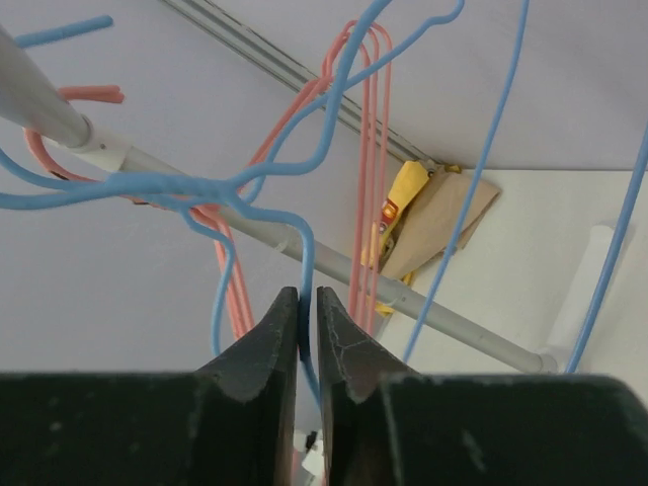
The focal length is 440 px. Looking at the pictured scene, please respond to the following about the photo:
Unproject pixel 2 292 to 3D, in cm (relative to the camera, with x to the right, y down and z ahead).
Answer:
(-45.3, 6.9, 59.8)

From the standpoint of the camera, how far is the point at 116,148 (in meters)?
0.277

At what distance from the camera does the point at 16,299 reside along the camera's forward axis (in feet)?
1.992

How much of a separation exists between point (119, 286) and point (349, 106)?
0.475m

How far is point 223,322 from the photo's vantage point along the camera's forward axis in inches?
29.38

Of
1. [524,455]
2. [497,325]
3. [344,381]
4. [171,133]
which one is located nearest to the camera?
[524,455]

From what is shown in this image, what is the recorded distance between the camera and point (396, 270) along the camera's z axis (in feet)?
2.501

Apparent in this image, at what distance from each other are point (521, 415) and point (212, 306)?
28.74 inches

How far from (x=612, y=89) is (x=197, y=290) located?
607 millimetres

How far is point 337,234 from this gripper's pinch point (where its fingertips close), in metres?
0.661

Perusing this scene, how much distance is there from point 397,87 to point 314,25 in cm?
14.6

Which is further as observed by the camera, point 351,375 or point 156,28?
point 156,28

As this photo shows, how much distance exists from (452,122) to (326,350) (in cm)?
62.0

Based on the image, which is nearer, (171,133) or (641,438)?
(641,438)

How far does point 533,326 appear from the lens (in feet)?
1.812

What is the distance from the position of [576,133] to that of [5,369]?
825 mm

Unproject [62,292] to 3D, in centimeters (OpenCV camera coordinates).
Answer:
(-38.6, 7.2, 63.0)

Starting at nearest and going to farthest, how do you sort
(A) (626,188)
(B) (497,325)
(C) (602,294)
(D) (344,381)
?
(D) (344,381), (C) (602,294), (A) (626,188), (B) (497,325)

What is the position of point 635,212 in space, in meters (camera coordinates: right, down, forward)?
(0.358, -0.036, 0.511)

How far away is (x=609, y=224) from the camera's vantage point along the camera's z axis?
52.4cm

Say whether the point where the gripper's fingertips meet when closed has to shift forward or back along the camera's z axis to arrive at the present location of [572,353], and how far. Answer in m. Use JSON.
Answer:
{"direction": "forward", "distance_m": 0.333}

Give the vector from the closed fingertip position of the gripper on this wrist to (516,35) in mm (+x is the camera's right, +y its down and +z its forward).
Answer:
(186, -211, 263)

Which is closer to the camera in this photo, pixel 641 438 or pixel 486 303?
pixel 641 438

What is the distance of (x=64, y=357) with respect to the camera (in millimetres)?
645

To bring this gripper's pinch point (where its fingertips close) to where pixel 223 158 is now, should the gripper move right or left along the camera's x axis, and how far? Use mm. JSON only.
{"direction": "left", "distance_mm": 156}

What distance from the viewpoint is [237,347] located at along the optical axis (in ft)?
0.300

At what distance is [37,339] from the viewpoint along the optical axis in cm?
62.7
